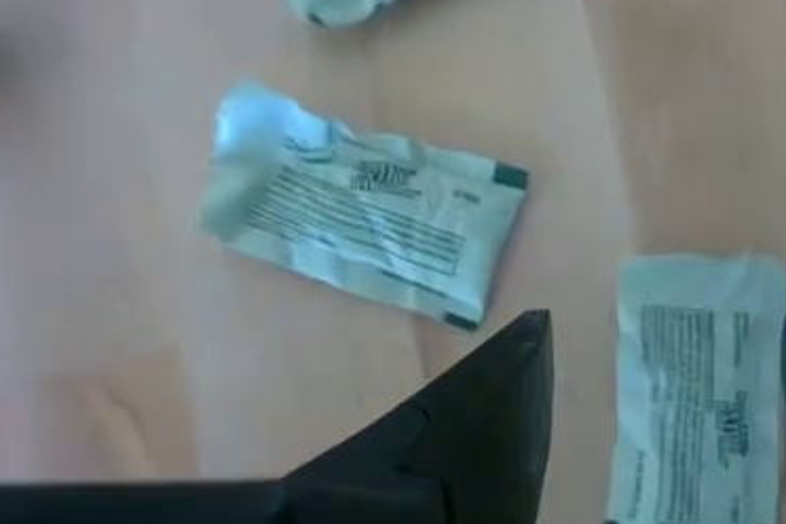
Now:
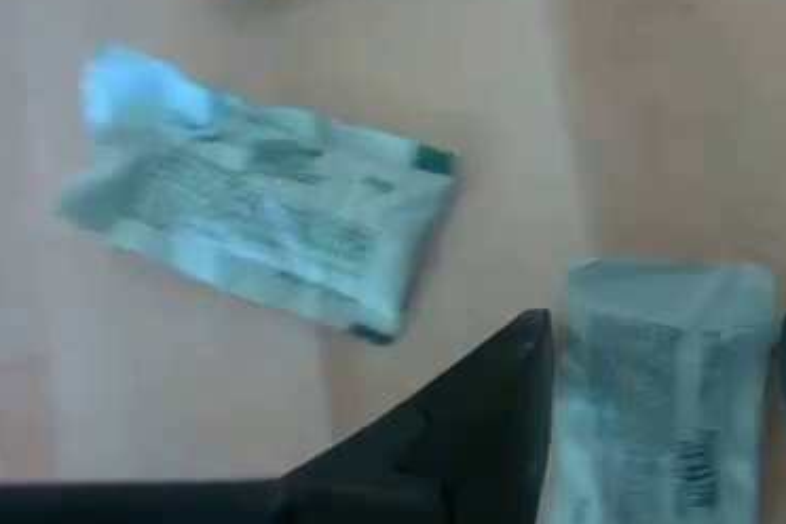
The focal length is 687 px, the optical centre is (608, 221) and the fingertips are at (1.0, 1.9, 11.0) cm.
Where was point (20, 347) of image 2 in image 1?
[157, 341]
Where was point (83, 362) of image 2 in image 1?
[213, 352]
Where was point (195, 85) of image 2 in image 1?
[312, 116]
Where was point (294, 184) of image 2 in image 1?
[393, 198]
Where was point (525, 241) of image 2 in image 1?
[585, 242]
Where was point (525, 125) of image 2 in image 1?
[583, 146]
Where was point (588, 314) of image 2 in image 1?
[638, 300]
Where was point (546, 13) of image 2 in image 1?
[597, 53]
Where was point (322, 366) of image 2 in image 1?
[418, 350]
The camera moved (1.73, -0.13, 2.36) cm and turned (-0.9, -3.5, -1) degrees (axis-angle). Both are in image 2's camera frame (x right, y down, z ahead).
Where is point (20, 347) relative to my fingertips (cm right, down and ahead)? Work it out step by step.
Match in image 1: (157, 341)
Lens distortion: small
Without the rotation = (157, 341) rotated by (0.9, 3.5, 1) degrees = (214, 318)
Shift in x = 214 - 20 = 194 px
Pixels from centre = 214 - 608 = -394 px
Depth = (focal length * move right - pixels from centre * move ahead) / shift = (687 * 1.73 - (-394) * 2.36) / 194 = (1188.51 - (-929.84)) / 194 = 2118.35 / 194 = 10.9 cm
Right of the camera ~ -9.5 cm
Down from the camera ~ 2.0 cm
Offset = (right, down, depth) - fingertips = (-9.5, 2.0, 10.9) - (1.0, 1.9, 11.0) = (-10.5, 0.1, -0.1) cm
Is that point where the fingertips would close? no
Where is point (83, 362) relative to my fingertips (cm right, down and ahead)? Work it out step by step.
Match in image 1: (213, 352)
Lens distortion: small
Without the rotation = (213, 352) rotated by (0.9, 3.5, 1) degrees = (266, 331)
Shift in x = 266 - 83 = 183 px
Pixels from centre = 266 - 608 = -342 px
Depth = (focal length * move right - pixels from centre * move ahead) / shift = (687 * 1.73 - (-342) * 2.36) / 183 = (1188.51 - (-807.12)) / 183 = 1995.63 / 183 = 10.9 cm
Right of the camera ~ -8.5 cm
Down from the camera ~ 2.3 cm
Offset = (right, down, depth) - fingertips = (-8.5, 2.3, 10.9) - (1.0, 1.9, 11.0) = (-9.5, 0.4, -0.1) cm
Is that point where the fingertips would close? no
